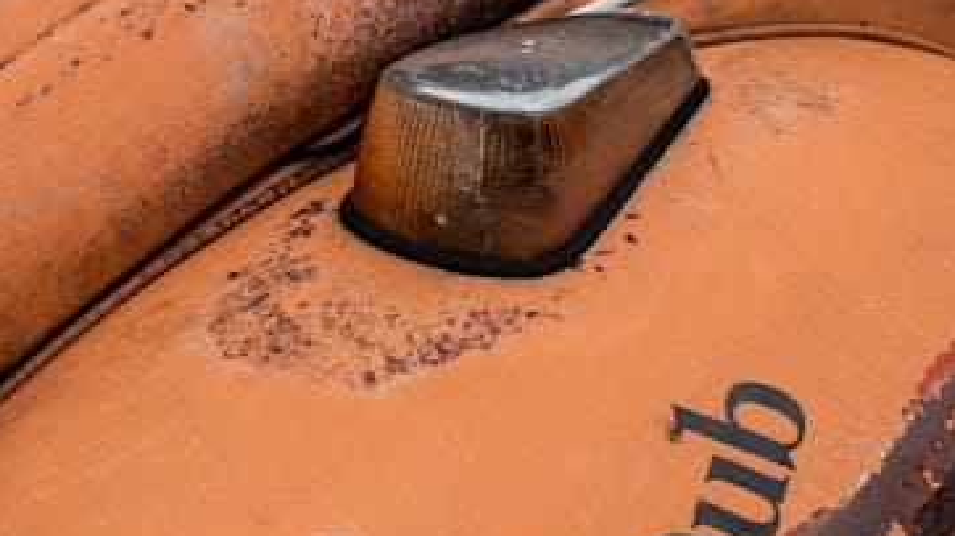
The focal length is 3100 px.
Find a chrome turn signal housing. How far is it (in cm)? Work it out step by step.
Pixel: (521, 138)
Endpoints: (346, 223), (695, 56)
Span in the image = √((695 − 346)² + (223 − 56)²) = 387 px
Physical span ≈ 14.3 cm
Distance = focal length × physical span / span in the image = 3100 × 14.3 / 387 = 114.5 cm
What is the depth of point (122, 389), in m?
1.138
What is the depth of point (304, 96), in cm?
122.4
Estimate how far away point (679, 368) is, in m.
1.105
